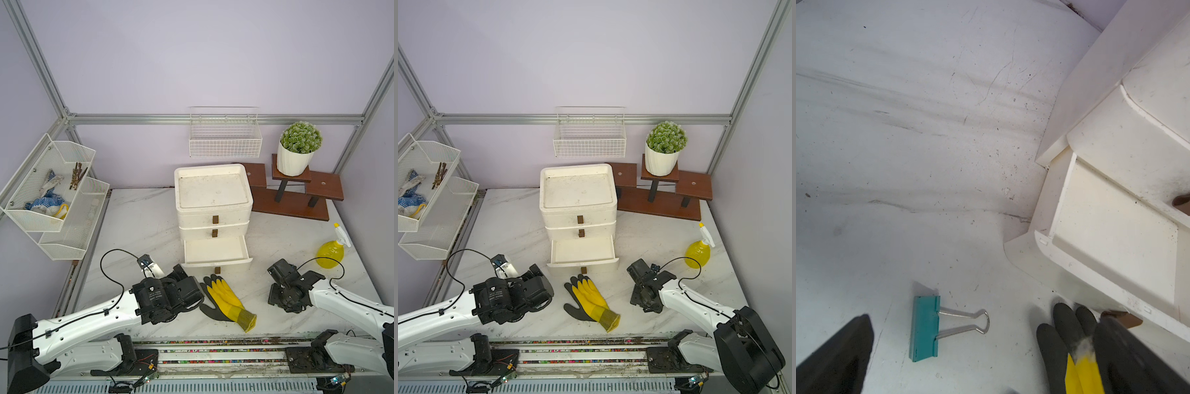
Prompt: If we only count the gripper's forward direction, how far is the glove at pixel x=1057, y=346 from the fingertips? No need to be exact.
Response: roughly 85 mm

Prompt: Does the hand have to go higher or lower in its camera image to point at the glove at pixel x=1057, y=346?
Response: down

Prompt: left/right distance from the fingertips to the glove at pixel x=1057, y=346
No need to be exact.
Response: right 69 mm

